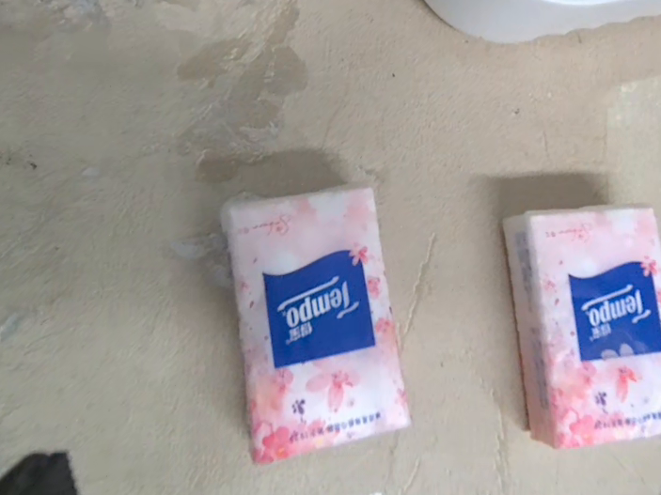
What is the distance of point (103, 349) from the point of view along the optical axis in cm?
22.4

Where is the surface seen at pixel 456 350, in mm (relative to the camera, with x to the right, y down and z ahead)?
(47, 34, 240)

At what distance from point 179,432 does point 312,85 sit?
12.2 cm

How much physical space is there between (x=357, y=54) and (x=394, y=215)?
62 mm

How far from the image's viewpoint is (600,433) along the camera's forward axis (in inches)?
8.48

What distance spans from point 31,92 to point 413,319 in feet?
0.511

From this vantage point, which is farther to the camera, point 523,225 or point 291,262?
point 523,225

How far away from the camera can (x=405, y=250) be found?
0.787ft

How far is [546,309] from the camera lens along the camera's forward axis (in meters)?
0.218

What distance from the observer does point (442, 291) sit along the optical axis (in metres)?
0.240

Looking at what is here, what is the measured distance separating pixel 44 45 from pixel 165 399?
124 mm

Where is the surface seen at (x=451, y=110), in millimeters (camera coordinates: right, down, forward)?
(49, -52, 247)

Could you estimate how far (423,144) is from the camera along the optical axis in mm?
244

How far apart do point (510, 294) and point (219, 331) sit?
107 millimetres

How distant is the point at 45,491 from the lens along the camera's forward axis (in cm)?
10.2

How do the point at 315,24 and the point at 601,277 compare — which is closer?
the point at 601,277

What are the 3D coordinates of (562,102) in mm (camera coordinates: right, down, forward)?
(98, -57, 254)

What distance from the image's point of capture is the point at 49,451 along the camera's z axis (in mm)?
220

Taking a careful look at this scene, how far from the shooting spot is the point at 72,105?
0.228m

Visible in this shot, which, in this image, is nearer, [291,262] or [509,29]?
[291,262]

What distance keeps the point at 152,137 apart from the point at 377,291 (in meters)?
0.097
